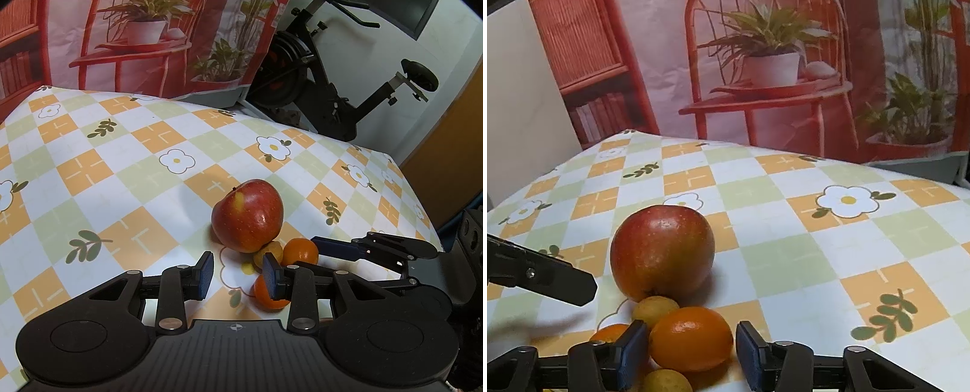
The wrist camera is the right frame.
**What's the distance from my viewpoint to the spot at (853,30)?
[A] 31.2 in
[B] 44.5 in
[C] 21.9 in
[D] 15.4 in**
A

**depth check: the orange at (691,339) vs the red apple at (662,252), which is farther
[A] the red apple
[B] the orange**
A

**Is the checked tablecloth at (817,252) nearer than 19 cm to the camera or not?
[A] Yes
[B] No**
B

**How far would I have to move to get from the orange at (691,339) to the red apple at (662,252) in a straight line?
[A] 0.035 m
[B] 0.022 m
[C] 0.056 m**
C

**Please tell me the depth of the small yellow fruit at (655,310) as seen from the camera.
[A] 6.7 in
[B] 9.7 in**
A

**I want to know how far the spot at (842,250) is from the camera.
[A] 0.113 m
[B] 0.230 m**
B

